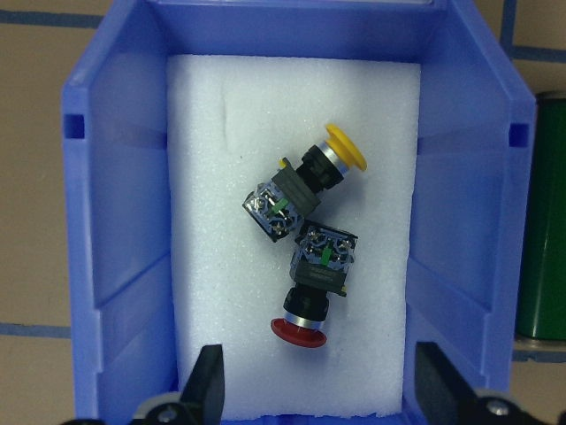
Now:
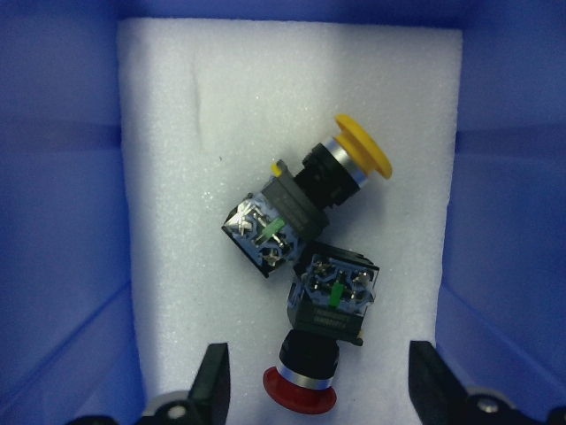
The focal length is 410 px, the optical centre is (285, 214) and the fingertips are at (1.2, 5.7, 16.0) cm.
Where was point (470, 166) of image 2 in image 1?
[427, 164]
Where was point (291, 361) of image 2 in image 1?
[293, 308]
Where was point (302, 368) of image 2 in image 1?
[301, 312]
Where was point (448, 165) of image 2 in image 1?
[412, 163]
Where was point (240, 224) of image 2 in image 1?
[256, 203]
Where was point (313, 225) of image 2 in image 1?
[308, 203]
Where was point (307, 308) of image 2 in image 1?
[304, 266]
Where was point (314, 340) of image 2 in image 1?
[310, 290]
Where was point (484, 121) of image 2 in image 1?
[433, 130]
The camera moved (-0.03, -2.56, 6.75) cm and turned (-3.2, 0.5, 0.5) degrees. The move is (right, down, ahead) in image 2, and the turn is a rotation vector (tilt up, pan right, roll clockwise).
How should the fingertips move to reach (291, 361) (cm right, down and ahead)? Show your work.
In image 1: (293, 308)
Lens distortion: small
With the camera's turn undone = (293, 308) rotated by (3.2, -0.5, -0.5) degrees = (290, 284)
Shift in y = 284 - 361 = -77 px
Pixels from centre = 284 - 214 = 70 px
Depth = (focal length * move down - pixels from centre * move ahead) / shift = (410 * (-2.56) - 70 * 6.75) / (-77) = (-1049.6 - 472.5) / (-77) = -1522.1 / (-77) = 19.8 cm
Right of the camera = (x - centre x) * depth / focal length = (291 - 285) * 19.8 / 410 = 0.3 cm
Down from the camera = (y - centre y) * depth / focal length = (361 - 214) * 19.8 / 410 = 7.1 cm
From the fingertips = (right, down, depth) - fingertips = (0.3, 7.1, 19.8) - (1.2, 5.7, 16.0) = (-0.9, 1.4, 3.8) cm
Between the fingers? no
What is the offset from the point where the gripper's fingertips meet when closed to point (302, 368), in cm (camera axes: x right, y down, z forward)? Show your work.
In image 1: (301, 312)
Lens distortion: small
With the camera's turn undone = (301, 312) rotated by (3.2, -0.5, -0.5) degrees = (298, 288)
Shift in y = 288 - 368 = -80 px
Pixels from centre = 288 - 214 = 74 px
Depth = (focal length * move down - pixels from centre * move ahead) / shift = (410 * (-2.56) - 74 * 6.75) / (-80) = (-1049.6 - 499.5) / (-80) = -1549.1 / (-80) = 19.4 cm
Right of the camera = (x - centre x) * depth / focal length = (302 - 285) * 19.4 / 410 = 0.8 cm
Down from the camera = (y - centre y) * depth / focal length = (368 - 214) * 19.4 / 410 = 7.3 cm
From the fingertips = (right, down, depth) - fingertips = (0.8, 7.3, 19.4) - (1.2, 5.7, 16.0) = (-0.4, 1.6, 3.4) cm
Between the fingers? no
